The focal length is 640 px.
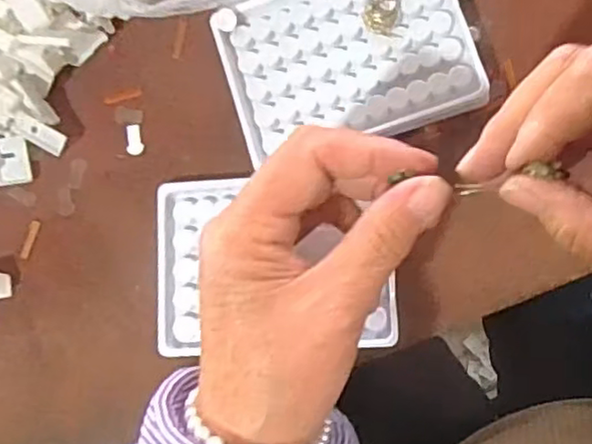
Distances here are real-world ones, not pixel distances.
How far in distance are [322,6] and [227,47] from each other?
5.6 cm

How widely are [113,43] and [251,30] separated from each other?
92mm

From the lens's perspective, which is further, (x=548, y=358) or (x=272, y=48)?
(x=548, y=358)

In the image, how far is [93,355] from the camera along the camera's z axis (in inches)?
15.09

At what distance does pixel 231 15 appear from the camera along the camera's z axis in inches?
14.39

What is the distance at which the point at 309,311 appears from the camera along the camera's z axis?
0.228 metres

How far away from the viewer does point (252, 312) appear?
0.751 ft

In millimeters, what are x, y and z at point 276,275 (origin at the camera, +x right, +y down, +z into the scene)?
(-5, 19, 231)

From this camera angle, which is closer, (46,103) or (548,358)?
(46,103)

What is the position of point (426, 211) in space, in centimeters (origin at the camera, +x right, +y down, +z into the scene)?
(5.0, -0.4, 23.4)

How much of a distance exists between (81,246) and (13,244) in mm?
45

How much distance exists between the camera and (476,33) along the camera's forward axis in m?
0.340

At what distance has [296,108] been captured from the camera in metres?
0.351

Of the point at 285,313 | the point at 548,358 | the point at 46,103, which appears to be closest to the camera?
the point at 285,313

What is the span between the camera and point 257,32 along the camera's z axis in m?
0.363

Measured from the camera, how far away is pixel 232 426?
235 millimetres

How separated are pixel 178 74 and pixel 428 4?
15.1 cm

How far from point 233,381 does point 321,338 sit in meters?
0.034

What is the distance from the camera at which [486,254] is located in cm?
32.6

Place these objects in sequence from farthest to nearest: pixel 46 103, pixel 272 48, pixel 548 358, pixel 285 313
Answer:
1. pixel 548 358
2. pixel 46 103
3. pixel 272 48
4. pixel 285 313

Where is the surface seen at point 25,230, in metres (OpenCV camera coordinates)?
(-0.149, 0.005, 0.413)

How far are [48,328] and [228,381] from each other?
0.642 feet
